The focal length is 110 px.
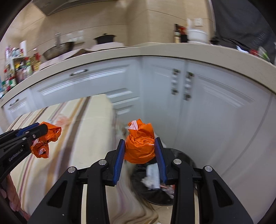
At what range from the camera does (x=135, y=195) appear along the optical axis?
0.30 meters

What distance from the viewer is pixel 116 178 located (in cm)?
6.6

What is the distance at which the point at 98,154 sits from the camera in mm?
194

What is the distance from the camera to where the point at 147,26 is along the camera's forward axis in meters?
0.61

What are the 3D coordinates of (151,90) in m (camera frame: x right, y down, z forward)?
(0.081, -0.165, 0.676)

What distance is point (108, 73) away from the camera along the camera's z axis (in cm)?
62.2

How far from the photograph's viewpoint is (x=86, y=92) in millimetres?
615

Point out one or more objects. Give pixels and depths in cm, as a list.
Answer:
- black-lined trash bin (155, 189): 36.5 cm

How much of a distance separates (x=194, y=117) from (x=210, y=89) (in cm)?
14.6

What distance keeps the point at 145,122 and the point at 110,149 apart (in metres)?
0.74

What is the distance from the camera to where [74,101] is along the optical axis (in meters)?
0.44

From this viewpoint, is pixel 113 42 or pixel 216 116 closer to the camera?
pixel 216 116

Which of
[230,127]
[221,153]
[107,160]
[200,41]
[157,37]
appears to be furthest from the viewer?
[157,37]

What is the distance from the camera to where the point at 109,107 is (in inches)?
14.71

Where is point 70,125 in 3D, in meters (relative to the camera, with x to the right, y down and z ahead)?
(-0.219, 0.029, 0.282)

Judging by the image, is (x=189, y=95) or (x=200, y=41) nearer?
(x=189, y=95)

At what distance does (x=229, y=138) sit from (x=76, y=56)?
819mm

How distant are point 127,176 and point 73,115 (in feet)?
0.95
